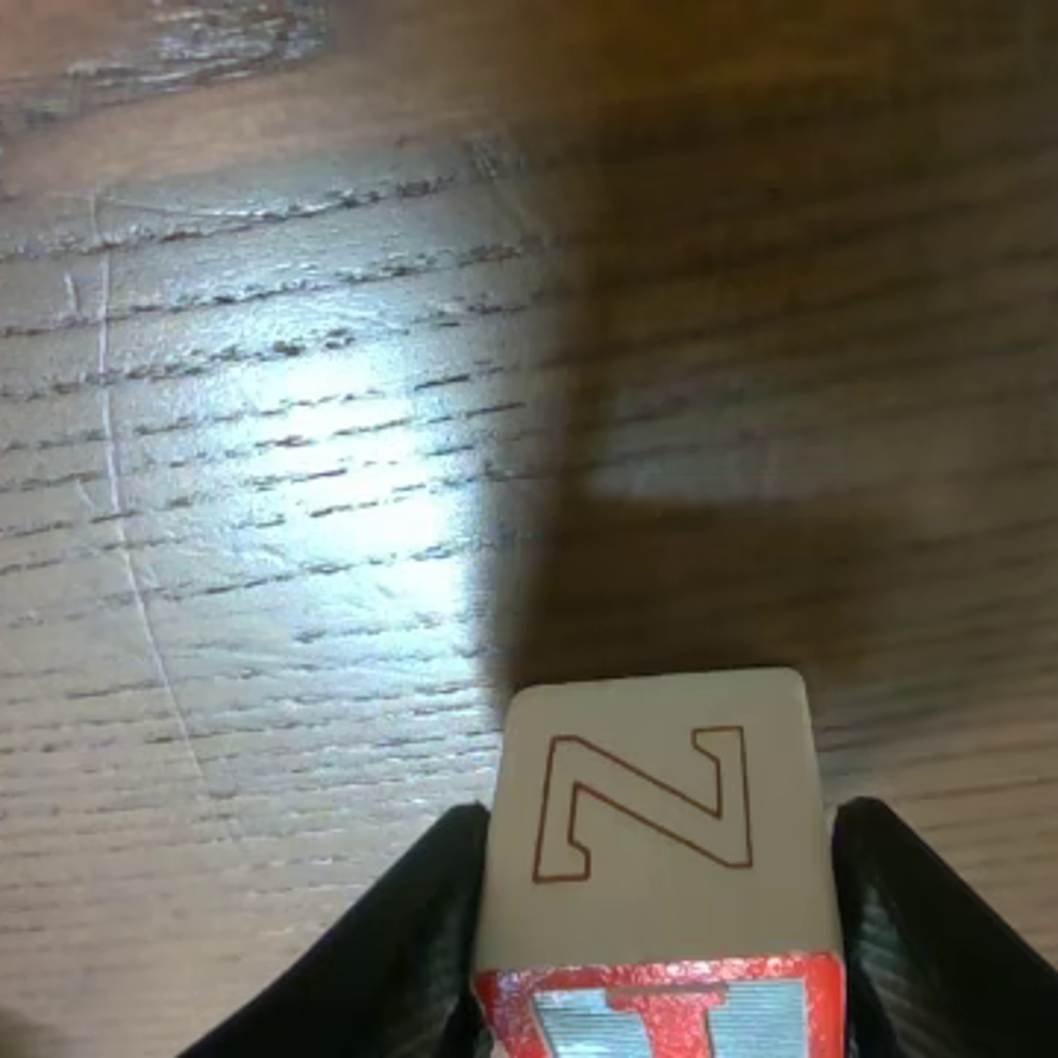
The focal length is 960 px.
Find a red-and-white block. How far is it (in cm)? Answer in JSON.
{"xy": [656, 953], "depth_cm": 7.7}
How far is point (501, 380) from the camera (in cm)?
7.5
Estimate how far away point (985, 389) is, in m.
0.075
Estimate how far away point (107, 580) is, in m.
0.088
